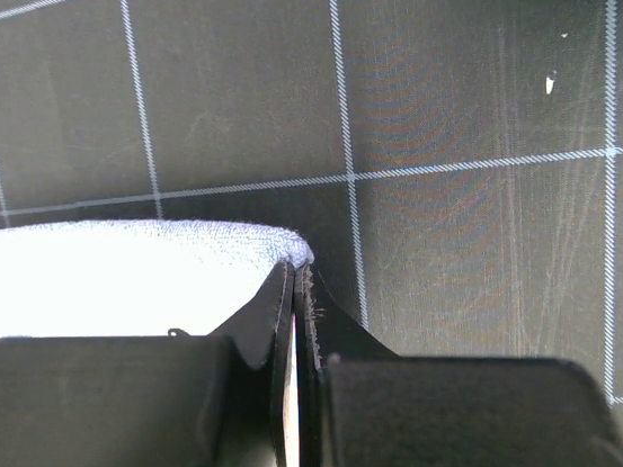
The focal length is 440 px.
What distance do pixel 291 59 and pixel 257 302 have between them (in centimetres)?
13.4

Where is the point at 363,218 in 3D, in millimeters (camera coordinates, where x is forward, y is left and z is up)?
(206, -24, 7)

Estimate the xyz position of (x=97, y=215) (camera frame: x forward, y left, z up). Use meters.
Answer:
(0.244, 0.120, 0.010)

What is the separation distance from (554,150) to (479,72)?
44 millimetres

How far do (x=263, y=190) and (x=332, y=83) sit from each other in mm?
60

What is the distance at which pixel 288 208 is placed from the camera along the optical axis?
21.5 centimetres

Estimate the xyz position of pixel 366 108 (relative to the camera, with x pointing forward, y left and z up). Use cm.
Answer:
(19.5, -2.4, 5.6)

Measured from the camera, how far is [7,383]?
0.03 meters

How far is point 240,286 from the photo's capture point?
153mm

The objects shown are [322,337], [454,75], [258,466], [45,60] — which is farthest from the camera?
[45,60]

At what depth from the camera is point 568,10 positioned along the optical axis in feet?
0.55

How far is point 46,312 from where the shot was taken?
17.6 centimetres

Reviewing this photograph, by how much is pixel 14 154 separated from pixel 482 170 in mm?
255

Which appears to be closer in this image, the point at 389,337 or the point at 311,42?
the point at 311,42

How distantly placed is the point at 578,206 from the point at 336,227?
0.10 meters

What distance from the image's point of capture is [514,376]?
33mm

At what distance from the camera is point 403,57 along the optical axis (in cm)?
18.7

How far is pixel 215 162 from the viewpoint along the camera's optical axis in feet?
0.72

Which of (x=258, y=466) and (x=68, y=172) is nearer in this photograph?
(x=258, y=466)

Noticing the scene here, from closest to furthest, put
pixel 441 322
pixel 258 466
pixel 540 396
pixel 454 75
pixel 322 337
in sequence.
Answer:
pixel 540 396 < pixel 258 466 < pixel 322 337 < pixel 454 75 < pixel 441 322

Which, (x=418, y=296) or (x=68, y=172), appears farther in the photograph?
(x=68, y=172)

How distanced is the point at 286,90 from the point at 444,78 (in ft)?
0.23

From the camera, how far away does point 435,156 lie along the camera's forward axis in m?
0.19
